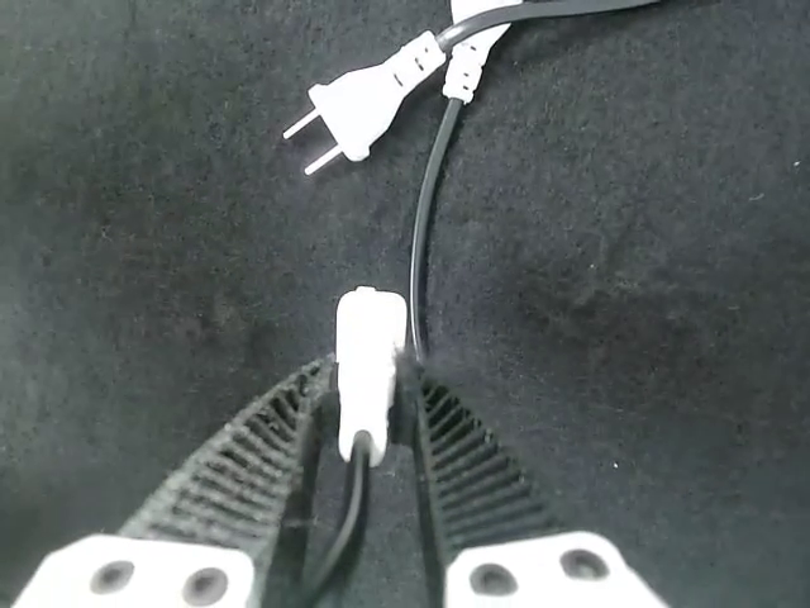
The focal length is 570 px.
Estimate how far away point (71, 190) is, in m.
0.192
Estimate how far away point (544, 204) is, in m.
0.174
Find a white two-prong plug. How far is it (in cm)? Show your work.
Position in the image: (370, 361)
Edges: (338, 374), (395, 378)
Size in pixels = √((395 - 338)² + (378 - 374)²) = 57 px
Real size ≈ 1.2 cm
Depth = focal length · real size / size in pixels = 570 · 1.2 / 57 = 12.0 cm
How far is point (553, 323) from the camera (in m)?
0.177
